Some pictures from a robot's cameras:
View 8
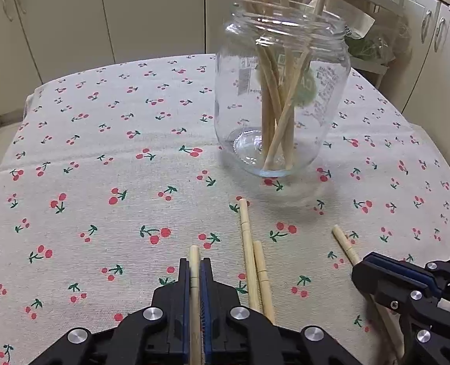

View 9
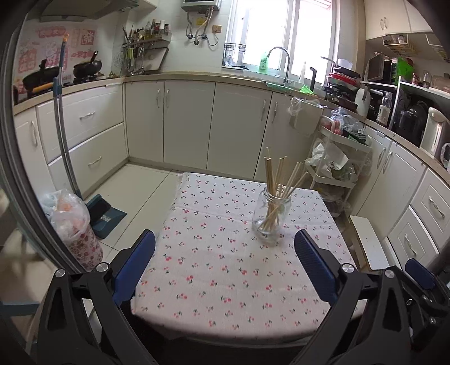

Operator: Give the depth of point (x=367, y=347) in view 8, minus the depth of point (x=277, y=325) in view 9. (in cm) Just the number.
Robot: -12.1
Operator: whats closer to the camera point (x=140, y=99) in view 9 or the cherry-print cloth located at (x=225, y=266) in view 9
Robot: cherry-print cloth located at (x=225, y=266) in view 9
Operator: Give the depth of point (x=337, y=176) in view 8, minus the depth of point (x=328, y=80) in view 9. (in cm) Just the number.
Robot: -91.3
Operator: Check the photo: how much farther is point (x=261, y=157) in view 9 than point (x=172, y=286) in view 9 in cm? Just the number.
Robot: 96.2
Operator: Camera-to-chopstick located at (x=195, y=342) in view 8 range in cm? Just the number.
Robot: 10.1
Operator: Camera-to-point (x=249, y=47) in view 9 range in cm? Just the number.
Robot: 130.9
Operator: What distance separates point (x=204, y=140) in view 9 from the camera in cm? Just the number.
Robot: 123.8
